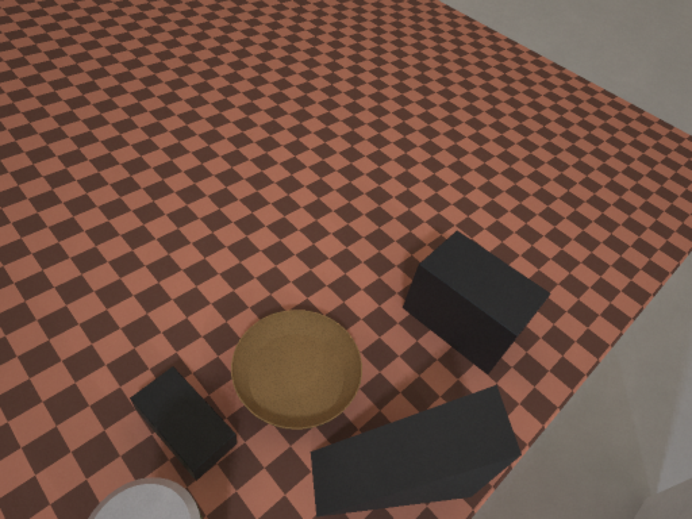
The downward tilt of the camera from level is 50°.
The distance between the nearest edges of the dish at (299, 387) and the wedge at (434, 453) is 0.016 m.
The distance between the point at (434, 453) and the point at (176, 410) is 0.192 m.
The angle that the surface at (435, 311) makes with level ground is 90°.
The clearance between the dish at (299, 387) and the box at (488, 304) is 0.074 m.
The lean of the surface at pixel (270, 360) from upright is 90°.
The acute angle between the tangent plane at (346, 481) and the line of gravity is 51°.
